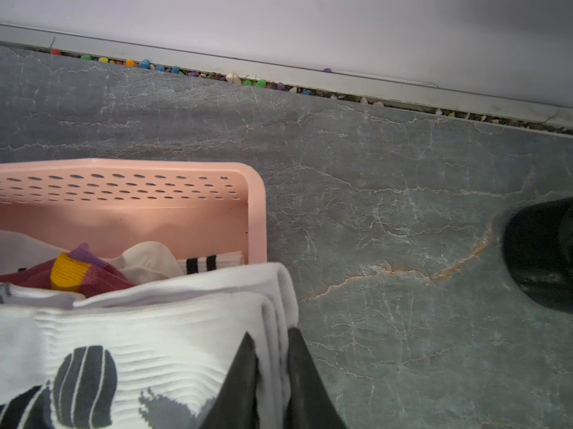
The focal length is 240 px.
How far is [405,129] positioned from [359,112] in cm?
4.9

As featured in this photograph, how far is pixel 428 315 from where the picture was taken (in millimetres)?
226

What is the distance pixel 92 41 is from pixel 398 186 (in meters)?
0.36

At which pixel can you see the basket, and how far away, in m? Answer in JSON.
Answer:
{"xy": [110, 167], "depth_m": 0.151}

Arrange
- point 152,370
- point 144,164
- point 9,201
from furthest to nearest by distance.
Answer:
1. point 9,201
2. point 144,164
3. point 152,370

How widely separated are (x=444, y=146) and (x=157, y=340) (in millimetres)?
285

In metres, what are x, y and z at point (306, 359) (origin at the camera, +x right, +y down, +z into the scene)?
(0.006, 0.043, 0.079)

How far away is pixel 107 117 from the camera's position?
0.786 feet

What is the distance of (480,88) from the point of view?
24.9 centimetres

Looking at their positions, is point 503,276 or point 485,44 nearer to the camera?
point 485,44

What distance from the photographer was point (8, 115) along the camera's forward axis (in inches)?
9.24

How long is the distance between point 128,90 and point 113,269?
0.18 metres

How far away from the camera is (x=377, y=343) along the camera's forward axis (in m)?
0.22

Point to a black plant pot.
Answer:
[556,252]

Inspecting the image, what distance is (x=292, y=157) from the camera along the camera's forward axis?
24.1 centimetres

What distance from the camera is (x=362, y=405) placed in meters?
0.21

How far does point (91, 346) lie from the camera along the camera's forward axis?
0.12 meters

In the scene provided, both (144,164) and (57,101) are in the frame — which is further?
(57,101)

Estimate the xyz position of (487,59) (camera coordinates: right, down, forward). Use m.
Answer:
(0.176, -0.127, 0.222)
